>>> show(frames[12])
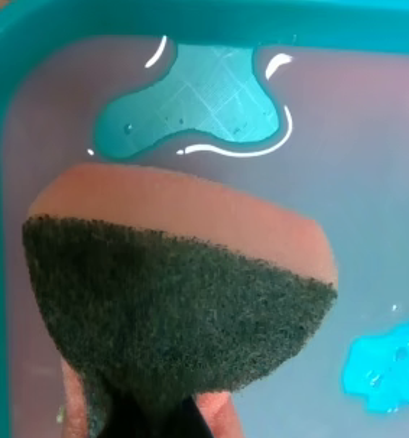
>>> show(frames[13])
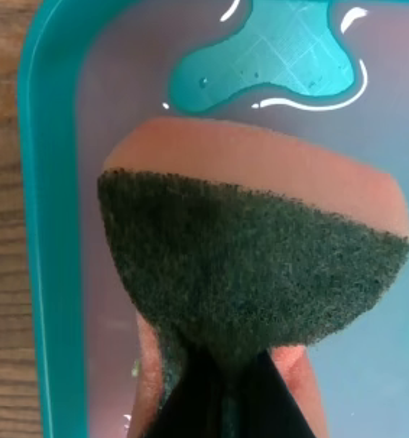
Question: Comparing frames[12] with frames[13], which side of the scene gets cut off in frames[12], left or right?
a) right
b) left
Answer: b

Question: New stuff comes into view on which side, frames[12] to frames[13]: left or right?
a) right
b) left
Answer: b

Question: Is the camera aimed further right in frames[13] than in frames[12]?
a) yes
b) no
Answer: b

